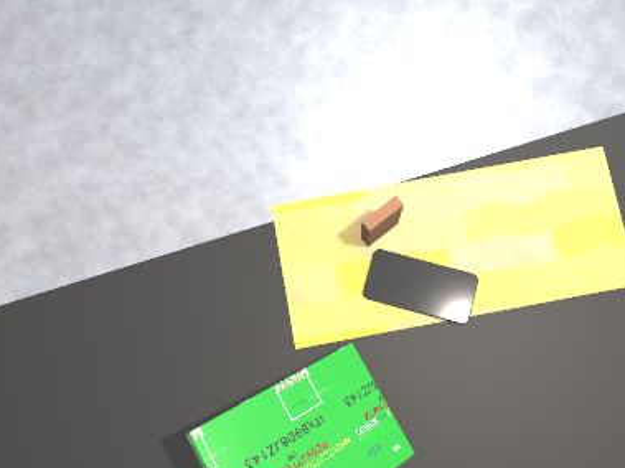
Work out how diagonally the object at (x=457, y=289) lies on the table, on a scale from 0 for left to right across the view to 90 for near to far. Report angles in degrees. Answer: 16
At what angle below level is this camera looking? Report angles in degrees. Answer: 77
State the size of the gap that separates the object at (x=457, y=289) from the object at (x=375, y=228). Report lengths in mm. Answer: 10
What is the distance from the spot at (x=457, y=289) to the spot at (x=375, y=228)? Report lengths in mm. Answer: 156
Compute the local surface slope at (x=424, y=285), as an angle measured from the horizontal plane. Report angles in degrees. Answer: 0
